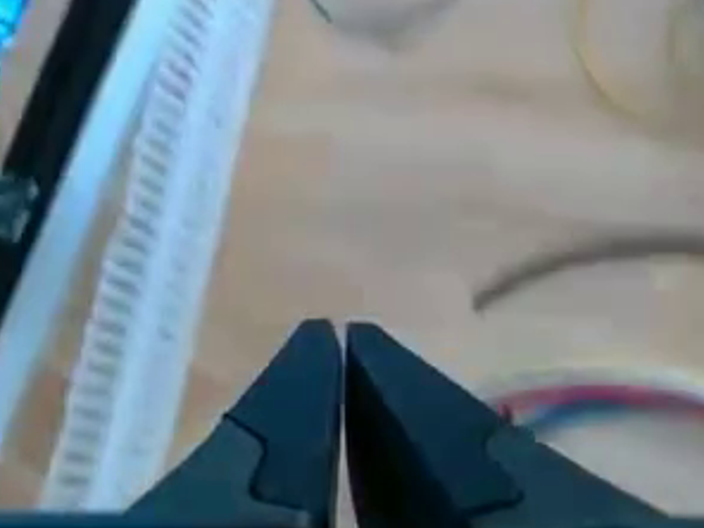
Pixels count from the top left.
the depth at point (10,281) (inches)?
24.0 inches.

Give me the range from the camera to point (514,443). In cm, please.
7.2 centimeters.

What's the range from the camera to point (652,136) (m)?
0.371 meters.

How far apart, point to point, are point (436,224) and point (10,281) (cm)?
37.9 centimeters.

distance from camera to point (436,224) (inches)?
16.5 inches.

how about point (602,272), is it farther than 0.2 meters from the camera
Yep.

